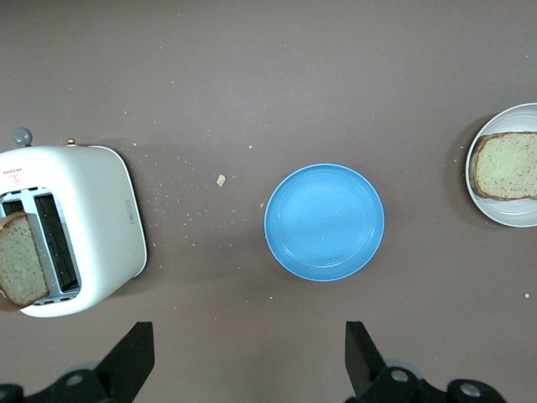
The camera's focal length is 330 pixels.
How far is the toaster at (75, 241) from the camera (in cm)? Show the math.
True size ≈ 21.2 cm
Edges: (54, 146), (90, 307)
Apparent size = sqrt((90 - 54)^2 + (307 - 146)^2) = 165 px
Depth = focal length * true size / apparent size = 330 * 21.2 / 165 = 42.4 cm
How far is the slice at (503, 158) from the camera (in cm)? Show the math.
True size ≈ 10.7 cm
Edges: (503, 133), (503, 200)
Apparent size = 200 - 133 = 67 px
Depth = focal length * true size / apparent size = 330 * 10.7 / 67 = 52.7 cm
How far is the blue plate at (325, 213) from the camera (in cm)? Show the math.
True size ≈ 19.8 cm
Edges: (264, 222), (383, 222)
Apparent size = 383 - 264 = 119 px
Depth = focal length * true size / apparent size = 330 * 19.8 / 119 = 54.9 cm
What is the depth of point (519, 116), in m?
0.516
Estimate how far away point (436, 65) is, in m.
0.517
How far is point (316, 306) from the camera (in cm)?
58.2
